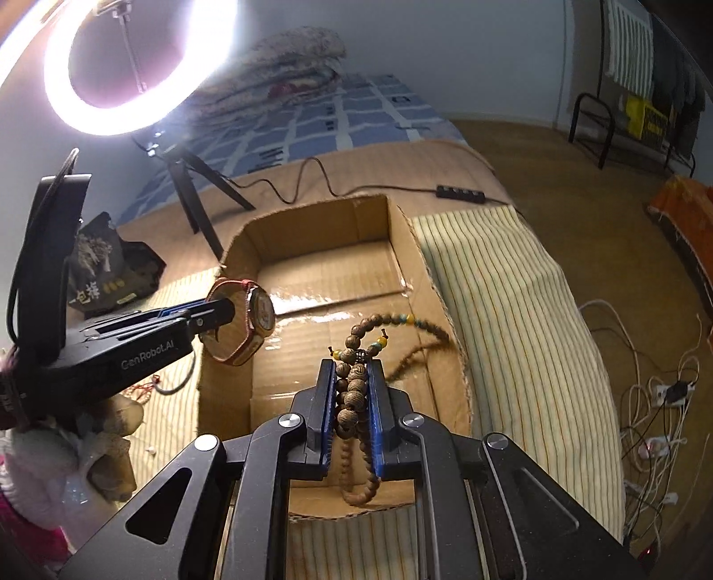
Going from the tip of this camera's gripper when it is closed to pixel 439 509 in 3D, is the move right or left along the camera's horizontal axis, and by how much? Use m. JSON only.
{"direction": "right", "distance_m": 0.017}

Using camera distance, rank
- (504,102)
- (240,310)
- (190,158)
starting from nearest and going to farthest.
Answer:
(240,310) < (190,158) < (504,102)

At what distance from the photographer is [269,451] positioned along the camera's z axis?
0.201 feet

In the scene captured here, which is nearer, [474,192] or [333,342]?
[333,342]

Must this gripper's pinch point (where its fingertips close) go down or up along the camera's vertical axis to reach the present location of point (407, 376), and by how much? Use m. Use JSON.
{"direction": "down", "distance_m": 0.027}

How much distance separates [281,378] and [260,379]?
0.071 feet

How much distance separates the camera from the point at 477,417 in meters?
0.182

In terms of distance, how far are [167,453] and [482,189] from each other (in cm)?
51.1

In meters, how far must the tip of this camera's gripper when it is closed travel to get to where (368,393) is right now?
0.029

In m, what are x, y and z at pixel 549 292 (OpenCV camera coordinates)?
(0.204, -0.004, 0.229)

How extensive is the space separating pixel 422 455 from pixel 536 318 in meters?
0.222

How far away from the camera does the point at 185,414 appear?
0.717 feet

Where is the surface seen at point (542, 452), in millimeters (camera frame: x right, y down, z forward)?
(153, 124, 153)

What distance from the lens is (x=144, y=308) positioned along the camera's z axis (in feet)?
1.039

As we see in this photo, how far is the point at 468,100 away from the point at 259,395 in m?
1.725

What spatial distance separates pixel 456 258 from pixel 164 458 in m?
0.367

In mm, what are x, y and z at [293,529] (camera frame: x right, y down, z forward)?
(-44, 179, 152)

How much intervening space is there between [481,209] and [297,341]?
0.275m

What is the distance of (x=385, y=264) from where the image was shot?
276 millimetres

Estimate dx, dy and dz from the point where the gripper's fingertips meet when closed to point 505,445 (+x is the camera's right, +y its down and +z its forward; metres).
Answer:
(0.042, 0.005, -0.070)

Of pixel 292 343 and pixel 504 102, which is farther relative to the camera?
pixel 504 102

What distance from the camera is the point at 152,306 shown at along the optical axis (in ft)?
1.036

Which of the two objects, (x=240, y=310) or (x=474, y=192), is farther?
(x=474, y=192)

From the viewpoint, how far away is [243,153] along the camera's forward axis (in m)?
0.603

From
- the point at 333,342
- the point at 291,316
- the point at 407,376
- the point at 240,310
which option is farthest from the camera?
the point at 291,316

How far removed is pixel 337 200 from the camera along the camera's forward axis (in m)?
0.263

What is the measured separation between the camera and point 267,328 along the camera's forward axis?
0.557ft
